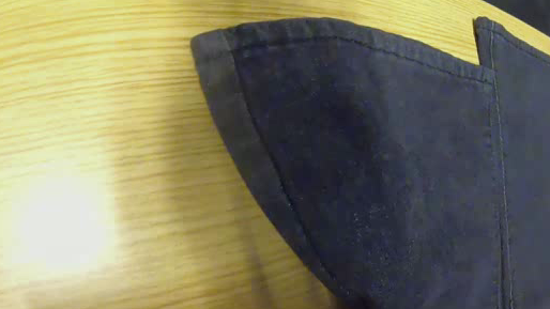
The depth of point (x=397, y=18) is 216 millimeters.
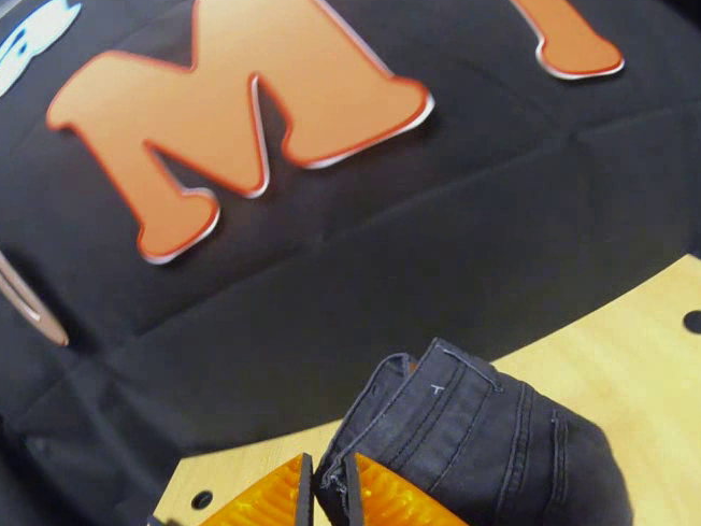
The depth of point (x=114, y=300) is 370 millimeters.
